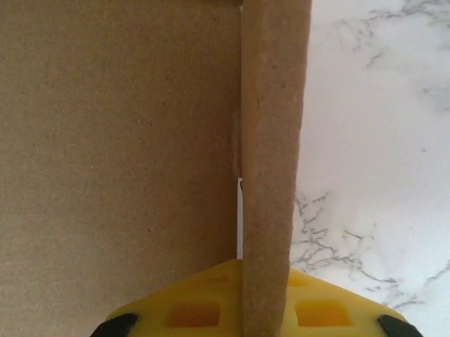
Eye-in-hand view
For alignment with the brown cardboard paper box near (124, 120), would you move the gripper left or right?
I'm going with left.
Measure how far the brown cardboard paper box near (124, 120) sits above or below the gripper's centerline in the wrist view. (Unit: cm)
Jog 3.9 cm up.
From the tips of the fingers, how far forward along the approach axis is the brown cardboard paper box near (124, 120), in cm?
2.2 cm.
